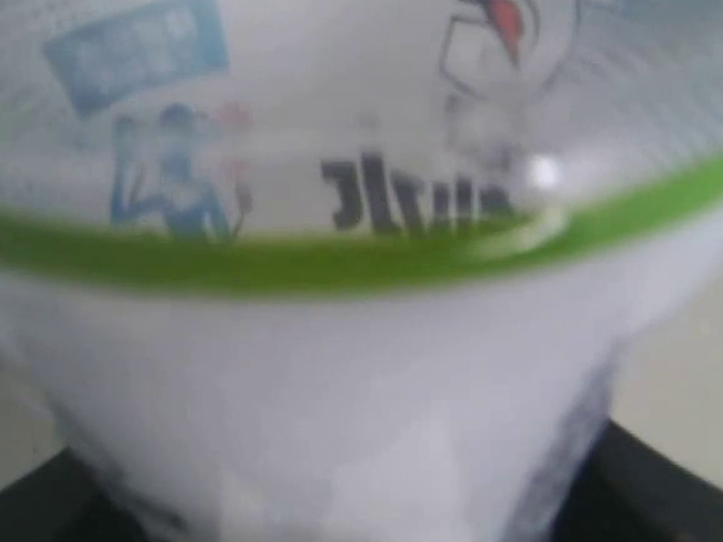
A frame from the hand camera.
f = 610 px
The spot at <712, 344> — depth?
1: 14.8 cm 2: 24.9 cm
2: 24.9 cm

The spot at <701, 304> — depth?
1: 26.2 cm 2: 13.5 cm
1: 26.2 cm

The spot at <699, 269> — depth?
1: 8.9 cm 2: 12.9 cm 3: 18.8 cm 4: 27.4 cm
4: 27.4 cm

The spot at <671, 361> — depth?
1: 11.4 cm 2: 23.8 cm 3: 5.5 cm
2: 23.8 cm

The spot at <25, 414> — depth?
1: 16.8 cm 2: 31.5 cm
1: 16.8 cm

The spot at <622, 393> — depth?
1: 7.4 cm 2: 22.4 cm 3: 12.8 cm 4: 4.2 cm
2: 22.4 cm

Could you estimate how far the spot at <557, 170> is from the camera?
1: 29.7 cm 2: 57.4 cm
1: 29.7 cm

